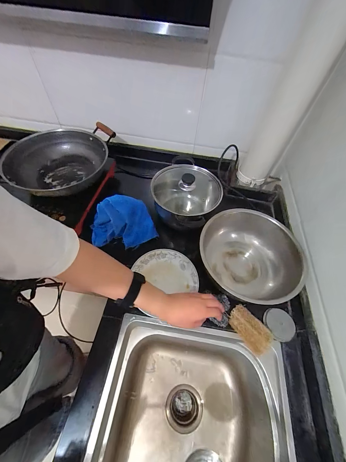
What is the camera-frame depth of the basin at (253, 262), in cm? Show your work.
Edges: (200, 255), (305, 256)
Physical span parallel to the image plane ~ 30.8 cm
Span in the image = sqrt((305 - 200)**2 + (256 - 255)**2) = 105 px
Focal length ~ 190 px
Depth = focal length * physical span / span in the image = 190 * 30.8 / 105 = 55.7 cm
